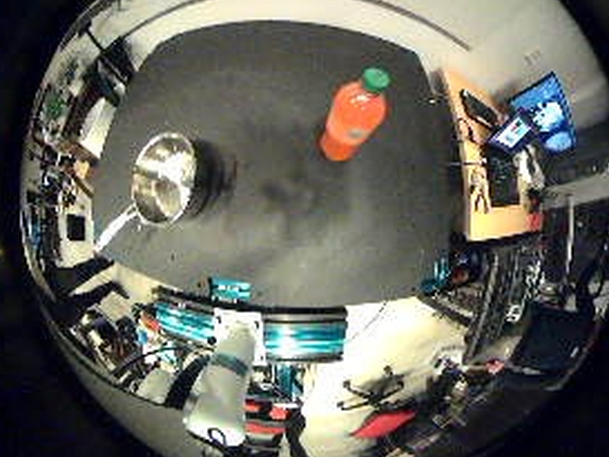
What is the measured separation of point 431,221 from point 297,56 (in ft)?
2.013

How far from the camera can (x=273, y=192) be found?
0.349 meters

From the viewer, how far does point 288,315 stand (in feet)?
1.500

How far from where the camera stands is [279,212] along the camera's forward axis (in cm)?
35.1

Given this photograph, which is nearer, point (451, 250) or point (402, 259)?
point (402, 259)

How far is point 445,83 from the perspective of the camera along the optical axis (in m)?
0.370

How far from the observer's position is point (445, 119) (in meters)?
0.546

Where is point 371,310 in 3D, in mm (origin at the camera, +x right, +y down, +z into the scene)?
(431, 578, 1063)

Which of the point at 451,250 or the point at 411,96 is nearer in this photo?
the point at 411,96

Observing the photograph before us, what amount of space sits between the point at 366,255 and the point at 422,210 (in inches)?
7.32

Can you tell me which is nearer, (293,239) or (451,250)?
(293,239)

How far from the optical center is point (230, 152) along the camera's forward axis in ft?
1.126

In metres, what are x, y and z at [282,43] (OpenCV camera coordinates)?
(-0.094, -0.576, 0.327)

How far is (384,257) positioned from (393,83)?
512 mm

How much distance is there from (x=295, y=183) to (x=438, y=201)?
0.378m

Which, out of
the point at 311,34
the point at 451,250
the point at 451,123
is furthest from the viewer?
the point at 451,250

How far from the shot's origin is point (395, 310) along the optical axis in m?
1.177

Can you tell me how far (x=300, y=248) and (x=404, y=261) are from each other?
0.248 metres

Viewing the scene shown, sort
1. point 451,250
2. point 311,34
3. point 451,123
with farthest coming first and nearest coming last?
1. point 451,250
2. point 451,123
3. point 311,34

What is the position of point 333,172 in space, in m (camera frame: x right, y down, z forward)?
(0.064, -0.121, 0.351)

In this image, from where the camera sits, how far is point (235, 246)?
13.78 inches

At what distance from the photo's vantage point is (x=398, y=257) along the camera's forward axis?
14.29 inches

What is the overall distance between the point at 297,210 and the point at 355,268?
17.7 centimetres
